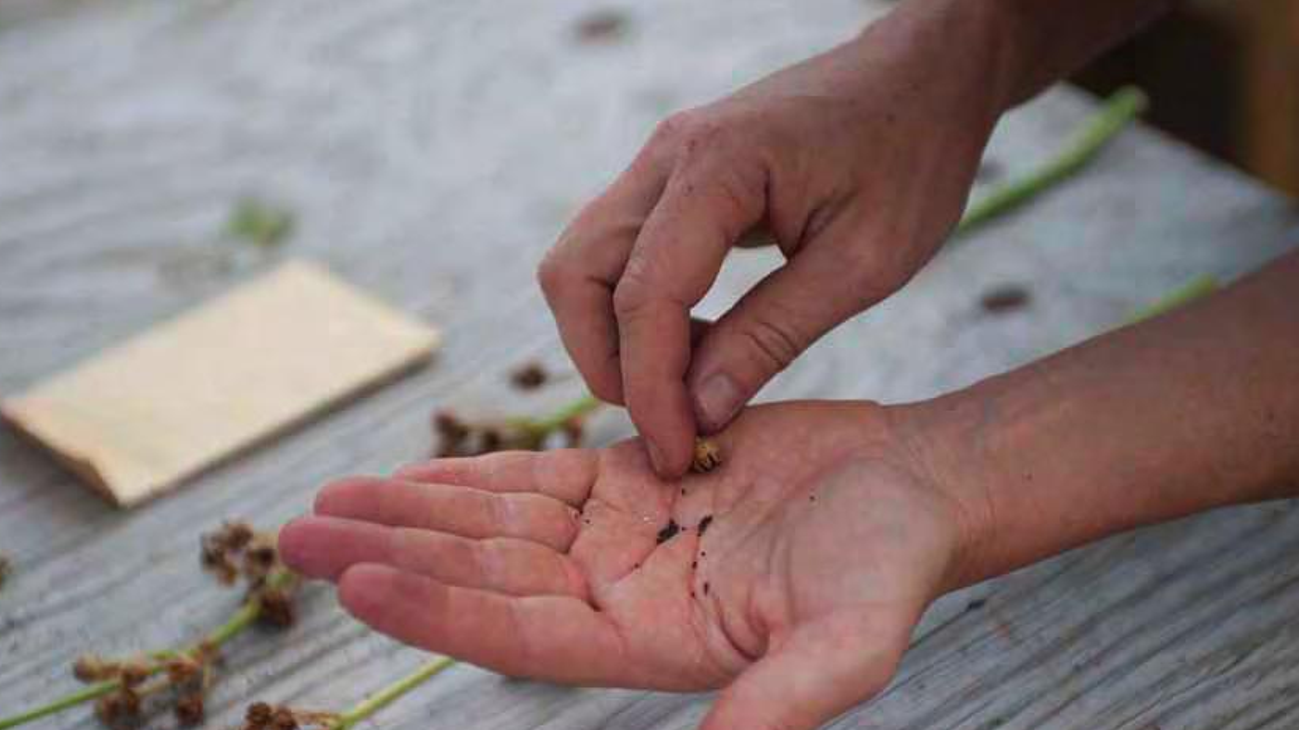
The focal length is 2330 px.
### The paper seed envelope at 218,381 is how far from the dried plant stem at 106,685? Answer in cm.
13.2 cm

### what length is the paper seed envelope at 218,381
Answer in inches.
4.4 in

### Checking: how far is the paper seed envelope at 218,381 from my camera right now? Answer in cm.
66.8 cm

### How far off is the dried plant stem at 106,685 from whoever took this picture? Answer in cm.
55.9 cm

